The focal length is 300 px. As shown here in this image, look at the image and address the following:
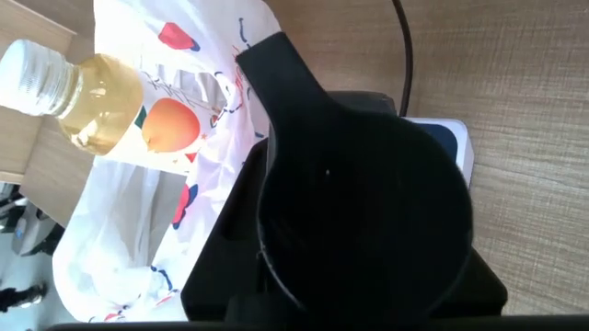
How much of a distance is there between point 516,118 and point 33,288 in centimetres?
247.6

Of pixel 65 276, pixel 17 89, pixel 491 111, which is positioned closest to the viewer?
pixel 17 89

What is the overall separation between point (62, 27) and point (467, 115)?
708 mm

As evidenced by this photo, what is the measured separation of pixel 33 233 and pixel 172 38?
202.4 cm

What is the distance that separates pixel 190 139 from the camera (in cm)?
23.3

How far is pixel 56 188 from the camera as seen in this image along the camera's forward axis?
48.5 cm

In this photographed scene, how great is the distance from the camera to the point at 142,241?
13.46 inches

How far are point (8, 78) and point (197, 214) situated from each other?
126 mm

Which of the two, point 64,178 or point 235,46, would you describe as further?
point 64,178

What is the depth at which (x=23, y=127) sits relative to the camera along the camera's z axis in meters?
0.562

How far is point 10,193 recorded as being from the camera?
5.576 feet

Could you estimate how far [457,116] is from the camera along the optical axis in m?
0.210

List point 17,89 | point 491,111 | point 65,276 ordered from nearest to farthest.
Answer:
point 17,89 → point 491,111 → point 65,276

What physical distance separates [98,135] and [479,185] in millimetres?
248

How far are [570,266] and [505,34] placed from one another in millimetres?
154

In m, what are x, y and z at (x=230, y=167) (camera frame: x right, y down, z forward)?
(-0.041, 0.002, 0.200)

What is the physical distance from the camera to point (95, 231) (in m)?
0.341

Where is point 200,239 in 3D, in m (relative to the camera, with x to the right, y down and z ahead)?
(-0.063, 0.051, 0.203)

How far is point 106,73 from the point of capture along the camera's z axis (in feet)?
0.614

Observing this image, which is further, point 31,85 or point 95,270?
point 95,270

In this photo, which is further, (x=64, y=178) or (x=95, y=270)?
(x=64, y=178)

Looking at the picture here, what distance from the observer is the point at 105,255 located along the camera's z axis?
33.0 centimetres

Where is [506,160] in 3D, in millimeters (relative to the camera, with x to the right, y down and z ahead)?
(137, -3, 189)
